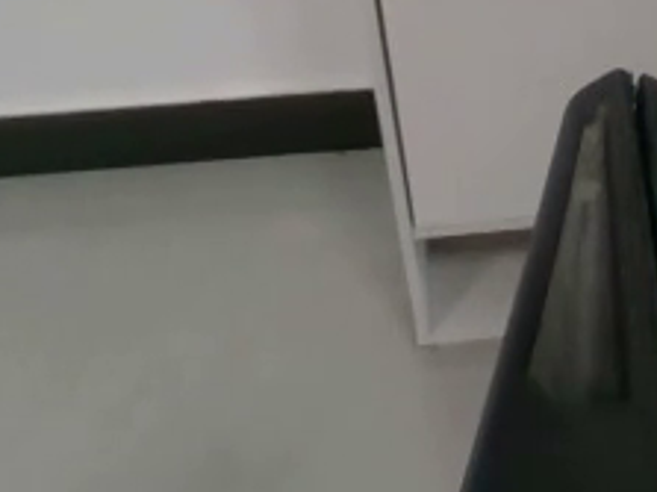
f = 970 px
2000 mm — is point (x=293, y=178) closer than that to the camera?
yes
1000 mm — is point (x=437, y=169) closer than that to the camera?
yes
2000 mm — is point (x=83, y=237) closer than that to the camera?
yes
